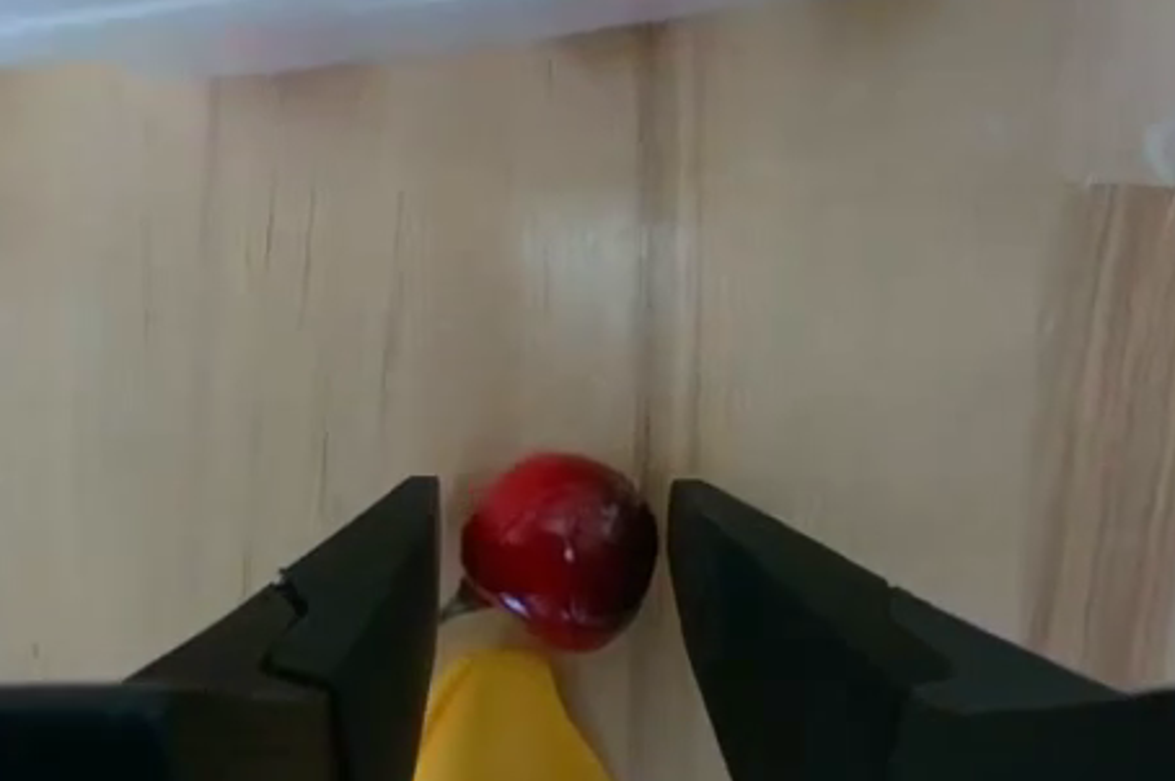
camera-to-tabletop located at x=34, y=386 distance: 0.11 m
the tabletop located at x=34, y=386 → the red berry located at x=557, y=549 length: 0.07 m
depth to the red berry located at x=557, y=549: 0.10 m
